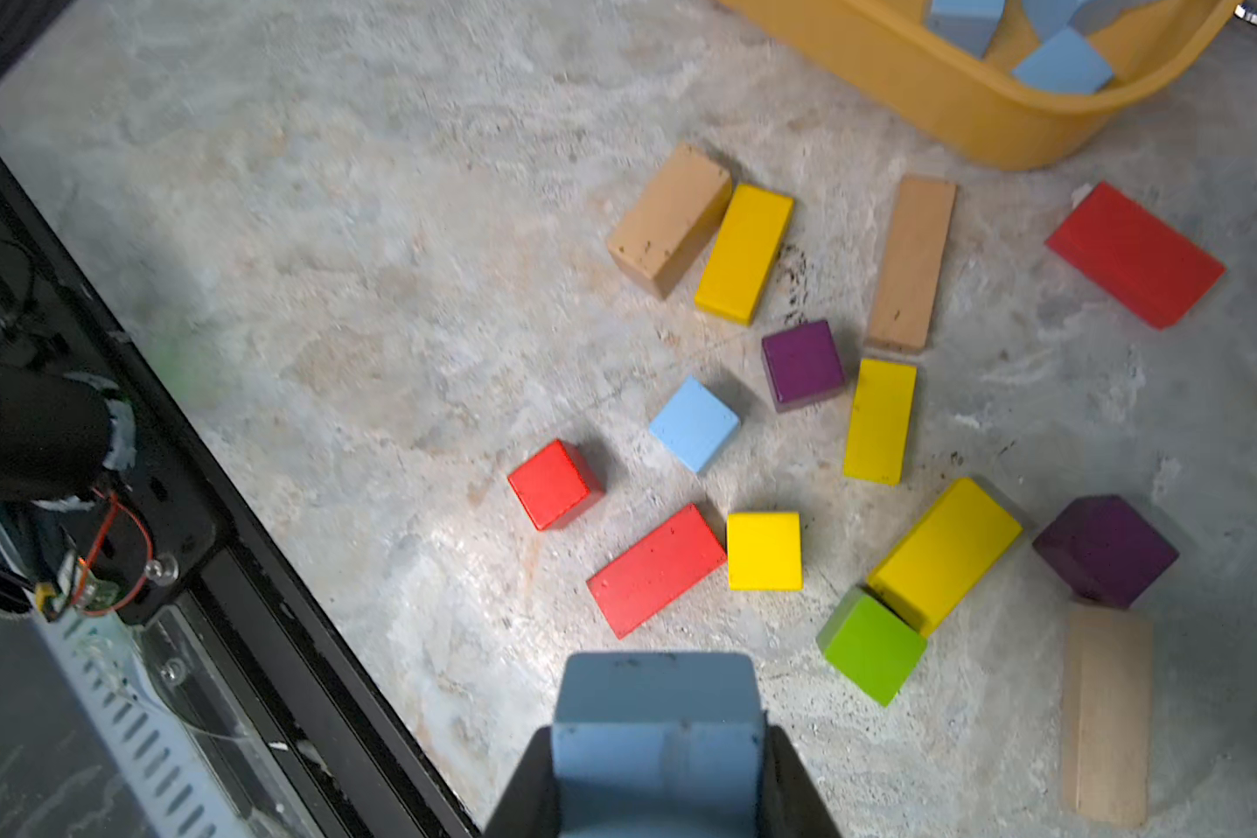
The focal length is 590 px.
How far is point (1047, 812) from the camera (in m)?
0.248
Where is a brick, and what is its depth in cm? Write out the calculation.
Pixel: (673, 558)
Edge pixels: (602, 611), (710, 531)
Size in the image = sqrt((710 - 602)**2 + (611 - 531)**2) = 134 px
Actual size ~ 6.1 cm
Depth = focal length * actual size / size in the image = 590 * 6.1 / 134 = 26.9 cm
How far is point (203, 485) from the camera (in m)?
0.330
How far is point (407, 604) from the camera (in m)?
0.304
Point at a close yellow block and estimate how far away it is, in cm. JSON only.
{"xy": [965, 533], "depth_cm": 25.5}
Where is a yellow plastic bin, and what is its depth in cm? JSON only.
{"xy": [848, 26], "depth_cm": 25.4}
